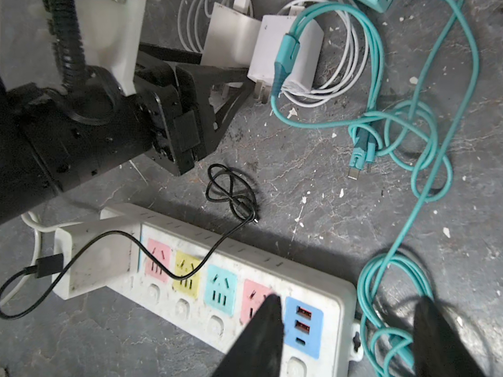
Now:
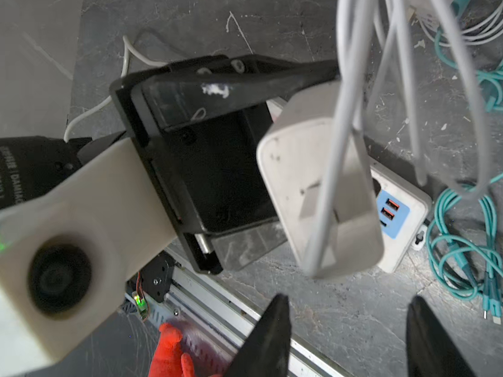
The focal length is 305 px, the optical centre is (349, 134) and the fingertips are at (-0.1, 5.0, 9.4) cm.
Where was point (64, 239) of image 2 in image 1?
out of view
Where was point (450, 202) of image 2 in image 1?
[372, 283]
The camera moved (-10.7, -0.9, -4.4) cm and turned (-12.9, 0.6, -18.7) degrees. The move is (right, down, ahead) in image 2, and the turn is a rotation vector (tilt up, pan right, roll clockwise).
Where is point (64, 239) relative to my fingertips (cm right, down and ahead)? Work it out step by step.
In image 1: out of view, so can't triangulate
Depth by eye ≈ 9.0 cm
Right of the camera ≈ -8.4 cm
Down from the camera ≈ 2.9 cm
From the fingertips = (right, down, depth) - fingertips = (-8.4, 2.9, 9.0) - (-0.1, 5.0, 9.4) = (-8.3, -2.1, -0.4) cm
Would the fingertips close on that exact spot? no
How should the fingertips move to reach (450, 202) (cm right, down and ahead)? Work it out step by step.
In image 1: (372, 283)
Lens distortion: small
Without the rotation = (372, 283) rotated by (12.9, -0.6, 18.7) degrees = (333, 205)
Shift in x = 333 - 450 = -117 px
Pixels from centre = 333 - 349 = -16 px
Depth = (focal length × move right - pixels from centre × move ahead) / shift = (305 × (-10.7) - (-16) × (-4.4)) / (-117) = (-3263.5 - 70.4) / (-117) = -3333.9 / (-117) = 28.5 cm
Right of the camera ≈ 9.5 cm
Down from the camera ≈ 6.0 cm
From the fingertips = (right, down, depth) - fingertips = (9.5, 6.0, 28.5) - (-0.1, 5.0, 9.4) = (9.6, 1.0, 19.1) cm
Would the fingertips close on that exact spot? no
